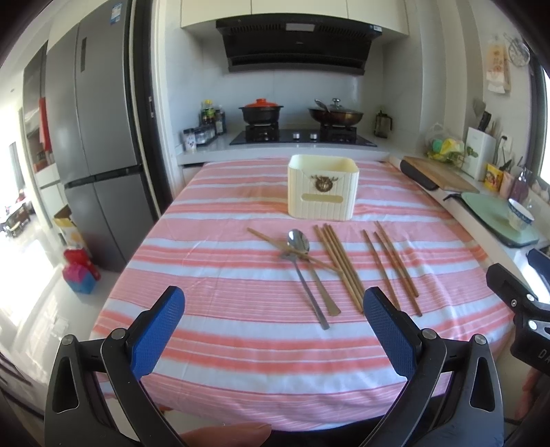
the cream utensil holder box at x=321, y=182_width	15.6 cm
shallower of the fridge and the metal spoon at x=285, y=255	the metal spoon
the cream utensil holder box at x=321, y=182 depth value	44.8 cm
